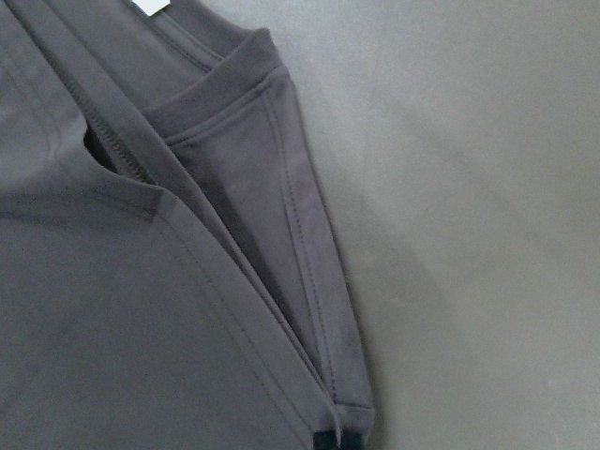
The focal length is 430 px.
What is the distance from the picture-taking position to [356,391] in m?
0.17

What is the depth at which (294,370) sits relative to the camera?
0.17 m

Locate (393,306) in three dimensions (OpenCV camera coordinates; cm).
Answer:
(3.7, 3.3, 17.5)

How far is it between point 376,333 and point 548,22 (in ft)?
0.46

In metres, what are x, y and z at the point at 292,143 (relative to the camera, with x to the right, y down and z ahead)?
(-0.003, -0.034, 0.183)

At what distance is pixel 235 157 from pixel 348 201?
5.3 centimetres

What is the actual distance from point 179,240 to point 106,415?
86mm

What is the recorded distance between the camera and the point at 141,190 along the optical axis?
191mm

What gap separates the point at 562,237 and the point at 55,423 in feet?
0.76

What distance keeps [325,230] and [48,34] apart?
0.17 m

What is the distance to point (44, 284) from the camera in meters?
0.20

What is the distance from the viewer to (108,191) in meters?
0.19

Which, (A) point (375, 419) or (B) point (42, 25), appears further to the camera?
(B) point (42, 25)

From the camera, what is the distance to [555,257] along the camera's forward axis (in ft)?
0.54

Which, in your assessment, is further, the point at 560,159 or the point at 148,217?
the point at 148,217

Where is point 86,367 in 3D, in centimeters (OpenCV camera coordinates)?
(-9.8, 6.5, 19.8)

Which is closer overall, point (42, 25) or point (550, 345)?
point (550, 345)

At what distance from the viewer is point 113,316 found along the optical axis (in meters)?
0.20

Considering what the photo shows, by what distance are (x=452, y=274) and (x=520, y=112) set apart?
68 mm

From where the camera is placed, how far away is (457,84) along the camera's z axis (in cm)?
17.2

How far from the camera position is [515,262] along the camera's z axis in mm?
168
